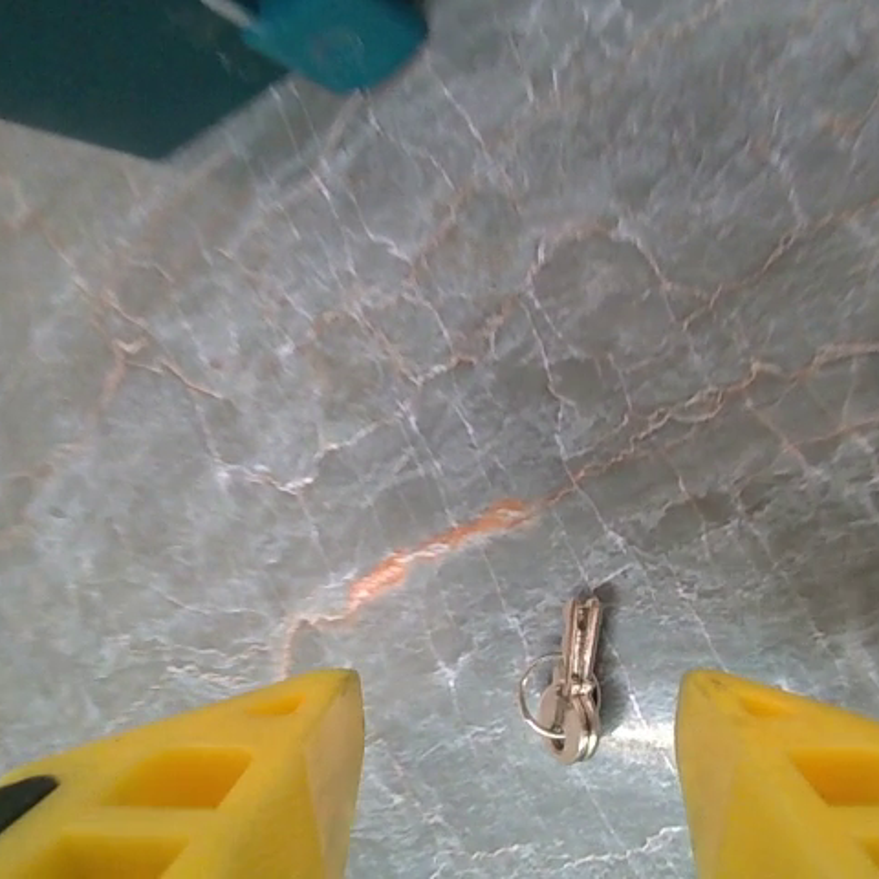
> If the image were flipped so that left becomes right, which side of the key at column 566, row 680 would the padlock at column 339, row 37 be on, left or right?
Right.
> Looking through the camera, which side of the key at column 566, row 680 does the padlock at column 339, row 37 not sit on, right or left?
Right.
> If you slide a card upward over the picture from the bottom, which of the key at column 566, row 680 or the padlock at column 339, row 37 disappears later?
The padlock.
